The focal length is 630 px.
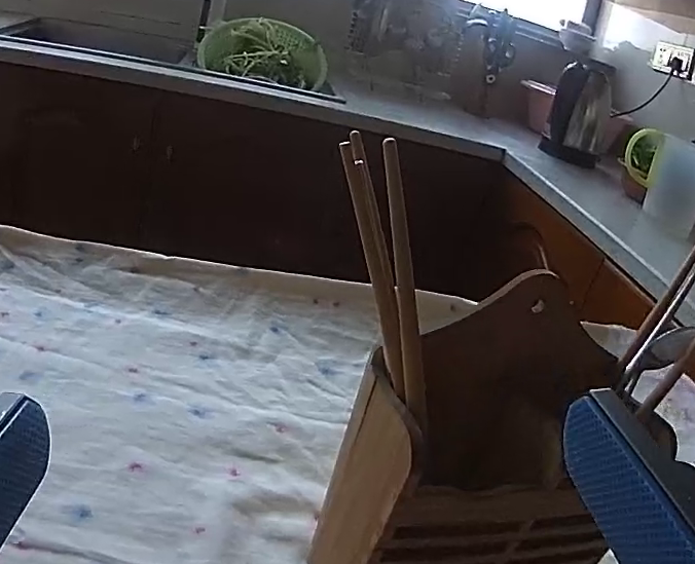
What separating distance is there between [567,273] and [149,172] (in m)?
0.815

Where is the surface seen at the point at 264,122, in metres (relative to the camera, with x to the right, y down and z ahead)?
(-0.161, -0.310, 1.206)

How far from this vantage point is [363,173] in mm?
227

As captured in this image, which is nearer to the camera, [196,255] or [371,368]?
[371,368]

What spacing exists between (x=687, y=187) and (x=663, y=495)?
1.108m

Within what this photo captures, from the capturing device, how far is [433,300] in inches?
23.29

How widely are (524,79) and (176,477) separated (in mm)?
1619

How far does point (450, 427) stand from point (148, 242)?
1108mm

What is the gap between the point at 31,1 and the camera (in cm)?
146.6

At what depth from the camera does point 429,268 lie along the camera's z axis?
4.593ft

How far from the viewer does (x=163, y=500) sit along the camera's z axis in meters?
0.333

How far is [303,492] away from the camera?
1.224 ft

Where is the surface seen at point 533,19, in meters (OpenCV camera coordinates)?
(0.619, -0.840, 1.883)

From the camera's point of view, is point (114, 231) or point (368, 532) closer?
point (368, 532)

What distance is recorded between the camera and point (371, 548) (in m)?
0.248

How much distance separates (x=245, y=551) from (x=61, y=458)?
4.67 inches

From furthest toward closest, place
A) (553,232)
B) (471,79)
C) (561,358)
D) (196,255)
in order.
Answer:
1. (471,79)
2. (196,255)
3. (553,232)
4. (561,358)

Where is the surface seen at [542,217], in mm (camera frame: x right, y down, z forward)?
(356, -112, 1118)

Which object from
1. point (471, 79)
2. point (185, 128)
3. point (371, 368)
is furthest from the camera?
point (471, 79)

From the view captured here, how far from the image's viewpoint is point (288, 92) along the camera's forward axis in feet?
3.986

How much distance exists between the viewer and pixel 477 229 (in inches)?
53.83

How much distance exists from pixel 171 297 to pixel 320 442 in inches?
7.41

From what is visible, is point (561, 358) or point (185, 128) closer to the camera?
point (561, 358)
